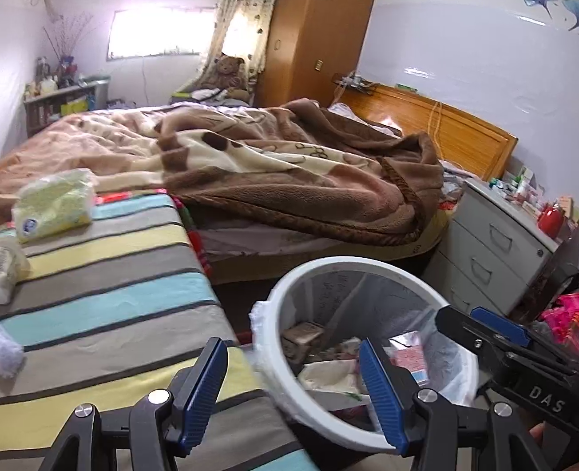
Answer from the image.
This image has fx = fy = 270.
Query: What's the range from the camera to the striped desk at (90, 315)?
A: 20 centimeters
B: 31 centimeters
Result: A
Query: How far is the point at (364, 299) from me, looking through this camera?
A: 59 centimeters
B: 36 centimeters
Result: B
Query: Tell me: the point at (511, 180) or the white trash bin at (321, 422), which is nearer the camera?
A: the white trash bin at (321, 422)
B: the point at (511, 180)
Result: A
